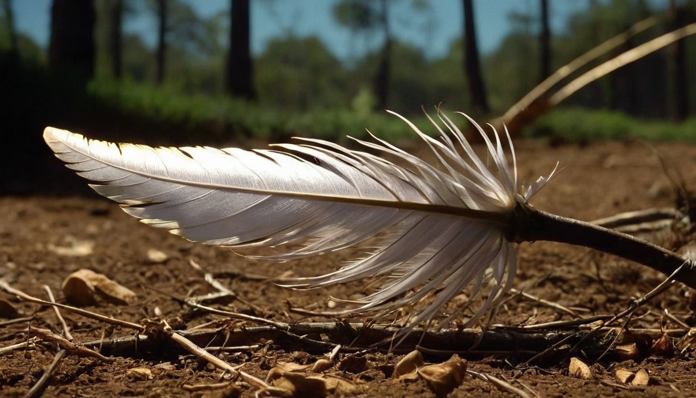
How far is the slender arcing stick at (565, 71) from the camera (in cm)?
106.3
